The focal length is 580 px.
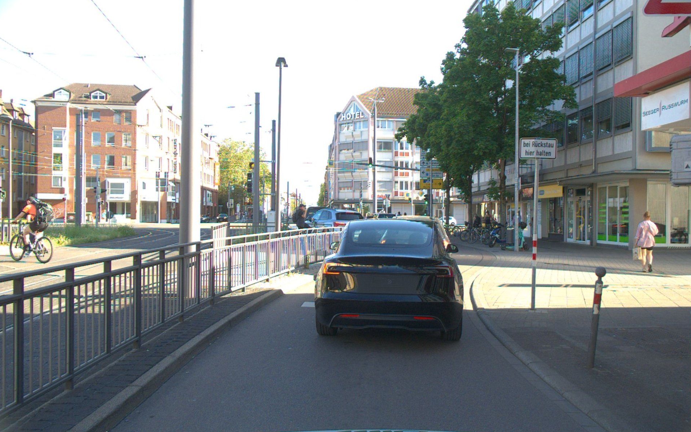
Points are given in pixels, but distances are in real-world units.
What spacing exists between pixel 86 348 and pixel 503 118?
27.1m

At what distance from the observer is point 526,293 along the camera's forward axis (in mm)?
11214

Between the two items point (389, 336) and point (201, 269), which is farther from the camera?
point (201, 269)

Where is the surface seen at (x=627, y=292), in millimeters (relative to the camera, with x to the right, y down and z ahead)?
(5594, 1443, 11559)

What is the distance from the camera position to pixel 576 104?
27267 millimetres

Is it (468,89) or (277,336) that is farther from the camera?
(468,89)

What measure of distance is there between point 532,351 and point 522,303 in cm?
355

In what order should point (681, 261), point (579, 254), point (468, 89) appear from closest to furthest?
point (681, 261) → point (579, 254) → point (468, 89)

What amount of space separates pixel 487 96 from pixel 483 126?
5.85 ft

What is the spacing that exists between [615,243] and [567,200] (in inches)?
227

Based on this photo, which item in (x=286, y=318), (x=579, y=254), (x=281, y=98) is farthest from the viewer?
(x=579, y=254)

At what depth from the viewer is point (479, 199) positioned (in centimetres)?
4489

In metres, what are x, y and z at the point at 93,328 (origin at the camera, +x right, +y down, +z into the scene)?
(-2.11, 0.90, 4.93)

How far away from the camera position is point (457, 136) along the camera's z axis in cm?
2774

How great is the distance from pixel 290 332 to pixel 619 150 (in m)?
24.0

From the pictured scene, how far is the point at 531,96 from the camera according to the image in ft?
92.2

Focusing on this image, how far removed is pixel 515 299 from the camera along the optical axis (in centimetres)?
1054

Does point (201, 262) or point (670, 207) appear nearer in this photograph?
point (201, 262)

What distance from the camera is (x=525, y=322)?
27.2 ft

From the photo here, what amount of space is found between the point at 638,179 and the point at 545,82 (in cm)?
789

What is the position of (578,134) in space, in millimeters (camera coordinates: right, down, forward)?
(12471, -4170, 31158)

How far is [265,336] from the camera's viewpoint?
24.1 ft

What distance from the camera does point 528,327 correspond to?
7823 millimetres
